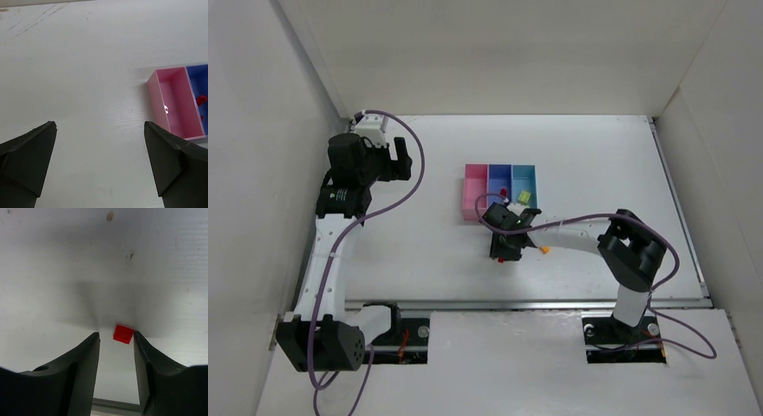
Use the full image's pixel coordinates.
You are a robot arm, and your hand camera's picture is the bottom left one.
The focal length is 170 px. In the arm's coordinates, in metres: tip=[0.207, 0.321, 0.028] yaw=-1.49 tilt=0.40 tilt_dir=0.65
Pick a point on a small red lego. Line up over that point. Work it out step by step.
Small red lego: at (123, 333)
Spot straight below the gripper: (117, 333)
Error right in the image ~ 0.006 m
Error up in the image ~ 0.000 m
Image right, in the arm's axes = (cos(yaw), sin(yaw)) = (cos(-1.49), sin(-1.49)) = (0.081, -0.997)
Image up, in the arm's axes = (-sin(yaw), cos(yaw)) = (0.997, 0.081)
Move = error right * image right + error up * image up = 0.006 * (0.081, -0.997) + 0.000 * (0.997, 0.081) = (0.000, -0.006) m
New position = tip + move = (0.207, 0.321) + (0.000, -0.006) = (0.207, 0.315) m
Distance to move = sqrt(0.000**2 + (-0.006)**2) = 0.006 m
Already lined up (within 0.02 m)? 0.006 < 0.02, so yes
